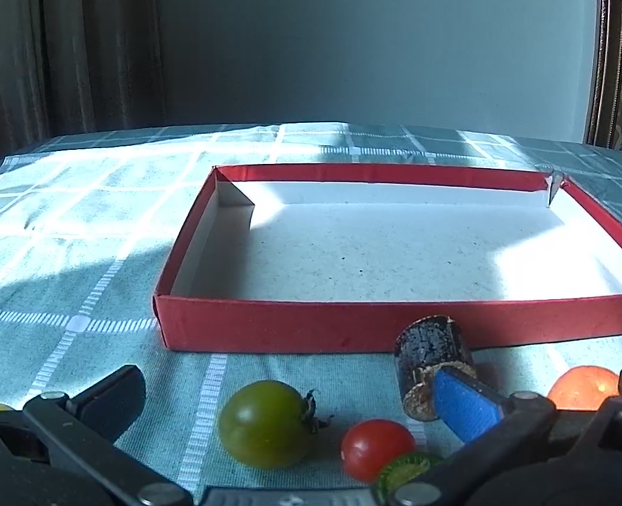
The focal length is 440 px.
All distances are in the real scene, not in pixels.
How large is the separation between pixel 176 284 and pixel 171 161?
0.274 meters

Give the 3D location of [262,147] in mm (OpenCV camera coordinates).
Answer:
(-57, -128, 517)

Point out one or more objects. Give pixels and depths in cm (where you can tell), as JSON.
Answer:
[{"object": "small green fruit", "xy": [406, 469]}, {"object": "green tomato", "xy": [264, 424], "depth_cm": 14.4}, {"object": "orange", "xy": [582, 387], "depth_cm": 15.3}, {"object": "red cherry tomato", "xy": [376, 449], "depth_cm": 14.4}]

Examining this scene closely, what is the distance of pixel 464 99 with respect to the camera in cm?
107.1

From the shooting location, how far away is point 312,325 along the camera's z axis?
0.200 meters

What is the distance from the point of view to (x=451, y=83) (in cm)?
106.0

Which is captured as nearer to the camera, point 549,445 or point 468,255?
point 549,445

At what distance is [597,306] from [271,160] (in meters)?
0.362

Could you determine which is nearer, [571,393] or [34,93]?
[571,393]

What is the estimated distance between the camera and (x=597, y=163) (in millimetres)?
564

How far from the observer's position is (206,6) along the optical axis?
3.628 feet

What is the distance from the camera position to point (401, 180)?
1.205ft

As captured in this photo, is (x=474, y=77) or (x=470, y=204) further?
(x=474, y=77)

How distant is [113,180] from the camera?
42.4 cm

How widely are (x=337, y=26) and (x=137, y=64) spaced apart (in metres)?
0.605

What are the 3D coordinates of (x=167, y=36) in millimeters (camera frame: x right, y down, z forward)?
(-432, -664, 1172)

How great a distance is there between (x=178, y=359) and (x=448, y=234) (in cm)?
22.2

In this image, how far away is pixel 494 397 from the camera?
10.2cm
